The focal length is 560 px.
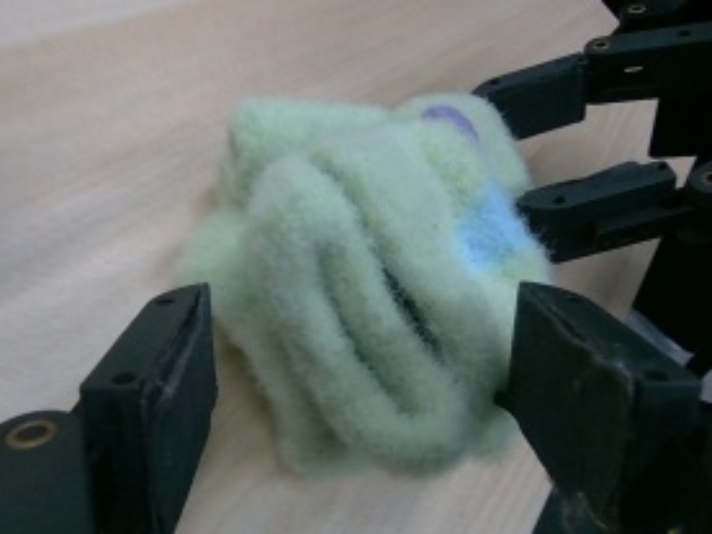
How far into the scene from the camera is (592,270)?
23.6 centimetres

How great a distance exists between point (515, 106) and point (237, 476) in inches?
5.67

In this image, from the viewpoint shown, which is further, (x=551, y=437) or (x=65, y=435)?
(x=551, y=437)

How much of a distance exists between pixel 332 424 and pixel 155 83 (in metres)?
0.109

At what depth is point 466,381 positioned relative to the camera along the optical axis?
0.104 meters

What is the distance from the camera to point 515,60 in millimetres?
284

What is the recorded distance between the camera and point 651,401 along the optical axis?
6.5 centimetres

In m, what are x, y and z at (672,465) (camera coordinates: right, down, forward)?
(0.037, 0.024, 0.067)

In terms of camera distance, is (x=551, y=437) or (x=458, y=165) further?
(x=458, y=165)

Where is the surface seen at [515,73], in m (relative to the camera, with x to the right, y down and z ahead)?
(0.053, -0.065, 0.191)

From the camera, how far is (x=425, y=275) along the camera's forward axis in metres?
0.108

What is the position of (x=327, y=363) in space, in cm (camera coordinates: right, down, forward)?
(-0.6, 1.9, 10.8)

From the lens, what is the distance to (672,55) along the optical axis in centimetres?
17.2

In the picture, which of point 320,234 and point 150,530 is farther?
point 320,234

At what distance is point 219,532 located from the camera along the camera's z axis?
0.113 meters

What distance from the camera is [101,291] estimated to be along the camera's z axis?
0.403ft

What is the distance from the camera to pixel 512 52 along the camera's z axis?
28.7 centimetres

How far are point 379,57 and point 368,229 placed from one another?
0.138 metres

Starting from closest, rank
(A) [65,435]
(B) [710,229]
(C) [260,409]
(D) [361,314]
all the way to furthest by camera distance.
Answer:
(A) [65,435] < (D) [361,314] < (C) [260,409] < (B) [710,229]

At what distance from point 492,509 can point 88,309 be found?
0.387 feet

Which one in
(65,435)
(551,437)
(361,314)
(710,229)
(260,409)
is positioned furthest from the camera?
(710,229)

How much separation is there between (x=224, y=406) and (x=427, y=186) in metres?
0.067
